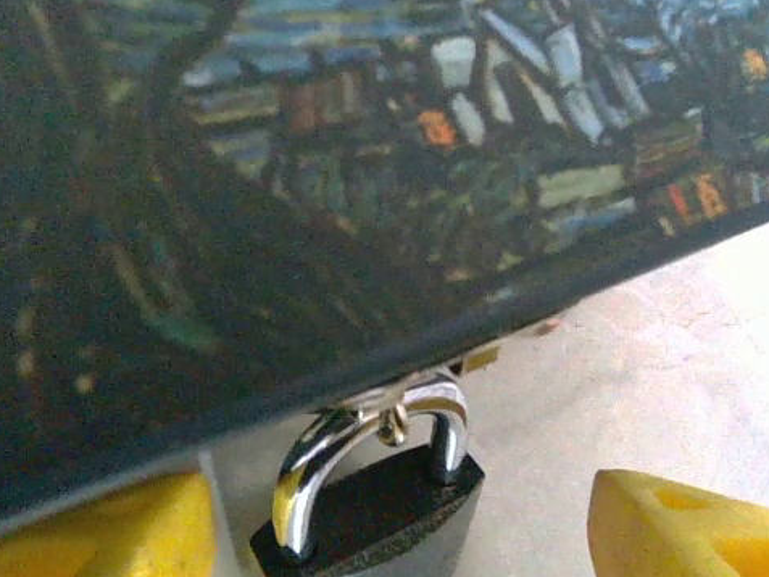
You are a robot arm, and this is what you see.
Input: Tell me the horizontal and vertical moves to align the end effector with the padlock at pixel (357, 553).
Output: 0.6 cm to the left and 0.4 cm down
Input: i need the depth for the padlock at pixel (357, 553)
1. 19.6 cm 2. 9.0 cm
Output: 2. 9.0 cm
